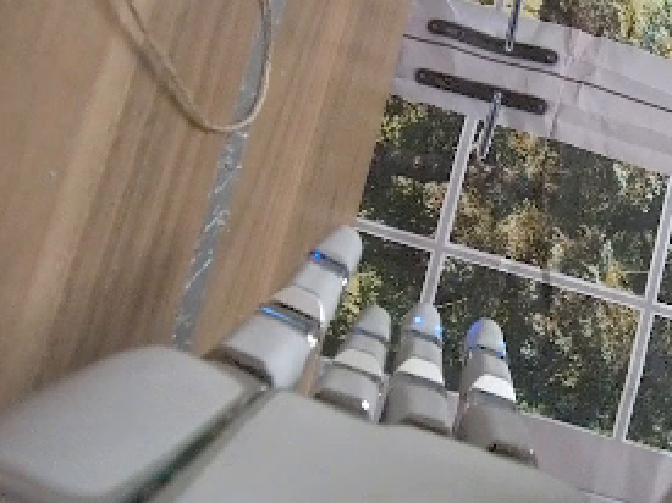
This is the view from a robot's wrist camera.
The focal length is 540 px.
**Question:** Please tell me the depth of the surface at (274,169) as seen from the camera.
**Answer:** Depth: 30.9 centimeters.

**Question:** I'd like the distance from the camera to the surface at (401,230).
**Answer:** It's about 50.4 centimeters away.

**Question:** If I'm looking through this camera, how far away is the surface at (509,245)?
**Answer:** I'd estimate 47.8 centimeters.

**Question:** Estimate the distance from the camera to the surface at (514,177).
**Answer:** 48.4 centimeters.

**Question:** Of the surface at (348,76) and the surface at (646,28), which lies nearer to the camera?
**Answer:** The surface at (348,76), it seems.

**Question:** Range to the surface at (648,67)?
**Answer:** Maybe 46.8 centimeters.

